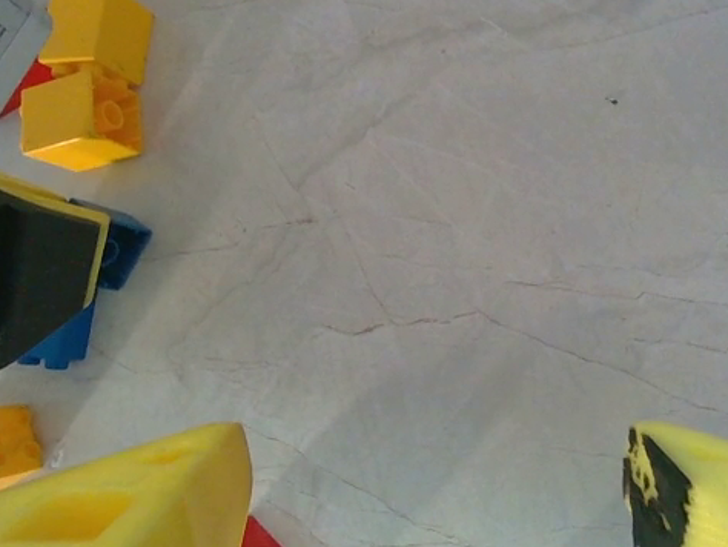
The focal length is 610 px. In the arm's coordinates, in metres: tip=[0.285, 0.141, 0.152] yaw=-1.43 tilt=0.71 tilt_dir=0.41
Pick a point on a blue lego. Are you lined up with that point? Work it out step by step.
Blue lego: at (66, 346)
Spot straight below the gripper: (518, 398)
Gap right in the image: about -0.200 m
Gap up in the image: about 0.021 m
Image right, in the arm's axes = (cos(yaw), sin(yaw)) = (cos(-1.43), sin(-1.43)) = (0.140, -0.990)
Image up, in the arm's axes = (-sin(yaw), cos(yaw)) = (0.990, 0.140)
Move = gap right * image right + gap up * image up = -0.200 * (0.140, -0.990) + 0.021 * (0.990, 0.140) = (-0.007, 0.201) m
Target = tip + move = (0.285, 0.141) + (-0.007, 0.201) = (0.278, 0.342) m
Distance to move = sqrt((-0.007)^2 + 0.201^2) = 0.201 m
Lined up (within 0.02 m)? 0.201 >= 0.02, so no
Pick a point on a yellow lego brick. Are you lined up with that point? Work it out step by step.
Yellow lego brick: at (100, 25)
Spot straight below the gripper: (518, 398)
Gap right in the image: about -0.178 m
Gap up in the image: about 0.163 m
Image right, in the arm's axes = (cos(yaw), sin(yaw)) = (cos(-1.43), sin(-1.43)) = (0.140, -0.990)
Image up, in the arm's axes = (-sin(yaw), cos(yaw)) = (0.990, 0.140)
Move = gap right * image right + gap up * image up = -0.178 * (0.140, -0.990) + 0.163 * (0.990, 0.140) = (0.136, 0.199) m
Target = tip + move = (0.285, 0.141) + (0.136, 0.199) = (0.421, 0.340) m
Distance to move = sqrt(0.136^2 + 0.199^2) = 0.241 m
Lined up (within 0.02 m)? 0.241 >= 0.02, so no
